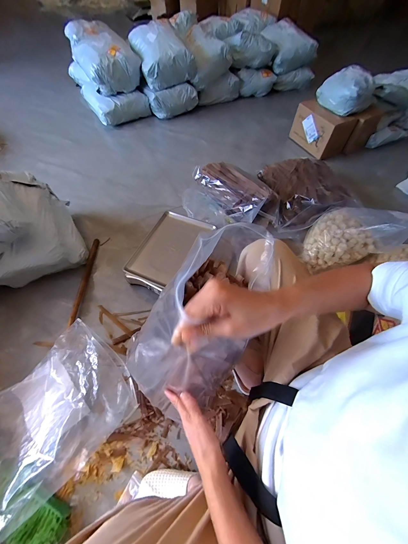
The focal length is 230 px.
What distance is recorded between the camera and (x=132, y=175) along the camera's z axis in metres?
1.29

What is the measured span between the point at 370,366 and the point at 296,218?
0.83m

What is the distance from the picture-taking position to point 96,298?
87.7cm

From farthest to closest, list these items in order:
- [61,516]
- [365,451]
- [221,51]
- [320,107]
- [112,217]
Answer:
[221,51], [320,107], [112,217], [61,516], [365,451]

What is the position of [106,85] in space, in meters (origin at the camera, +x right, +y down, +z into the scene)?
(-0.565, -1.082, 1.347)

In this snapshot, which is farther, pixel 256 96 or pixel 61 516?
pixel 256 96

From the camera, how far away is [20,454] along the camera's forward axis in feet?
1.94

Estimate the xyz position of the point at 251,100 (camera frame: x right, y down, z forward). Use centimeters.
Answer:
(33.5, -121.4, 164.5)

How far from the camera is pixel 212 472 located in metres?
0.33

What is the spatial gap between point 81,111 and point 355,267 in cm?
202.0

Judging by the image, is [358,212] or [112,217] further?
[112,217]

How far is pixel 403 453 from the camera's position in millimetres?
173

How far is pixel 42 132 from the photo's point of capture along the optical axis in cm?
149.0

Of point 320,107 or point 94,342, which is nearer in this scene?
point 94,342

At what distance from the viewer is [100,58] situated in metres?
1.28

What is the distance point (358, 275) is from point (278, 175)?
2.945 ft

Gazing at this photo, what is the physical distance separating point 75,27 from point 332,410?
7.742ft

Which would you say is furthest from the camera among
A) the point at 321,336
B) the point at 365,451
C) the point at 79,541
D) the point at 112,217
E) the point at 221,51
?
the point at 221,51

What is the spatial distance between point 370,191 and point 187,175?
965 millimetres

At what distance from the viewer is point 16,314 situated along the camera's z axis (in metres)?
0.82

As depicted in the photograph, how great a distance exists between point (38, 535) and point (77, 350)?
15.83 inches

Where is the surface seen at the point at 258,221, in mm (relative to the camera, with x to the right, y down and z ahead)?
(246, -227, 1051)

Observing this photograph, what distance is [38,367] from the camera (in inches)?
27.54
